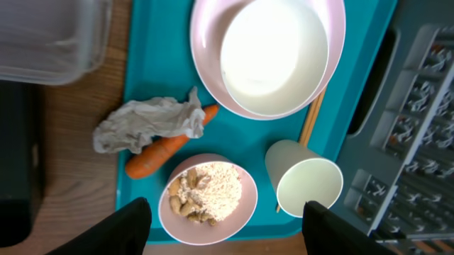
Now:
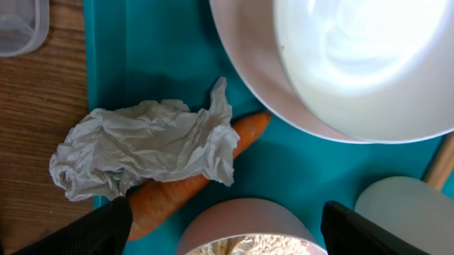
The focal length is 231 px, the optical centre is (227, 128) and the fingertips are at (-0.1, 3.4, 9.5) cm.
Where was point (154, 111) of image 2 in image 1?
[162, 102]
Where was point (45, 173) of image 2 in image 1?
[84, 142]
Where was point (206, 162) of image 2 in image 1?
[190, 126]
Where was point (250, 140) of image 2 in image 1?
[209, 118]
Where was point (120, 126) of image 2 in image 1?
[145, 109]
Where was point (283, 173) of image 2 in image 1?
[226, 139]
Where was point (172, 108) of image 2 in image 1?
[170, 101]
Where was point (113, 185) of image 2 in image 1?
[133, 144]
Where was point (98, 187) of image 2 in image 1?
[126, 145]
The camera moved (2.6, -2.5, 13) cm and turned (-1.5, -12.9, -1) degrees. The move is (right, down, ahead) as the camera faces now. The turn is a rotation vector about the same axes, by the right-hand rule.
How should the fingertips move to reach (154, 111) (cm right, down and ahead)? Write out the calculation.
In image 1: (162, 102)
Lens distortion: small
Corrected for the turn = (162, 102) rotated by (1.5, 12.9, 1) degrees = (216, 96)
Disparity in x = 216 - 154 = 62 px
Pixels from centre = 216 - 227 = -11 px
Depth = (focal length * move right - pixels from centre * move ahead) / disparity = (231 * 2.6 - (-11) * 13) / 62 = (600.6 - (-143)) / 62 = 743.6 / 62 = 12.0 cm
Right of the camera = (x - centre x) * depth / focal length = (154 - 227) * 12.0 / 231 = -3.8 cm
Down from the camera = (y - centre y) * depth / focal length = (111 - 128) * 12.0 / 231 = -0.9 cm
From the fingertips = (right, down, depth) - fingertips = (-3.8, -0.9, 12.0) - (-0.1, 3.4, 9.5) = (-3.7, -4.3, 2.5) cm
If I closed now, would that point be between the fingertips? no
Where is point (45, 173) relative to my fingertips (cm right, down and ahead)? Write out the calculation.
In image 1: (84, 142)
Lens distortion: small
Corrected for the turn = (84, 142) rotated by (1.5, 12.9, 1) degrees = (148, 133)
Disparity in x = 148 - 45 = 103 px
Pixels from centre = 148 - 227 = -79 px
Depth = (focal length * move right - pixels from centre * move ahead) / disparity = (231 * 2.6 - (-79) * 13) / 103 = (600.6 - (-1027)) / 103 = 1627.6 / 103 = 15.8 cm
Right of the camera: about -12.6 cm
Down from the camera: about 3.1 cm
From the fingertips = (right, down, depth) - fingertips = (-12.6, 3.1, 15.8) - (-0.1, 3.4, 9.5) = (-12.5, -0.3, 6.3) cm
If I closed now, would that point be between the fingertips? no
